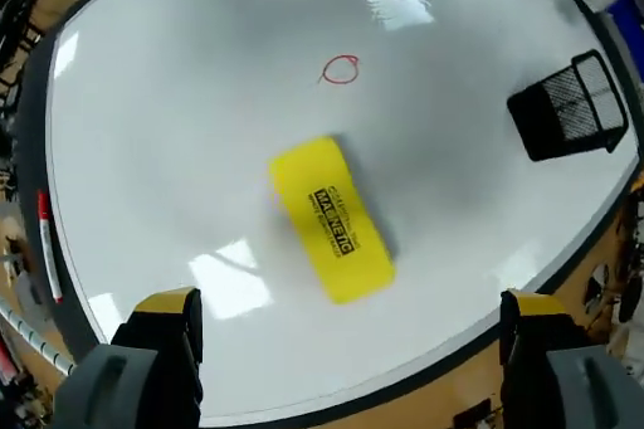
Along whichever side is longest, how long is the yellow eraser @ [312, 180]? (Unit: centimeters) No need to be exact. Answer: 11 centimeters
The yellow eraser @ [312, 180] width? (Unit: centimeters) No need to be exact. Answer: 5 centimeters
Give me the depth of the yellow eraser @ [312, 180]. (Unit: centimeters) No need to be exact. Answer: 17 centimeters
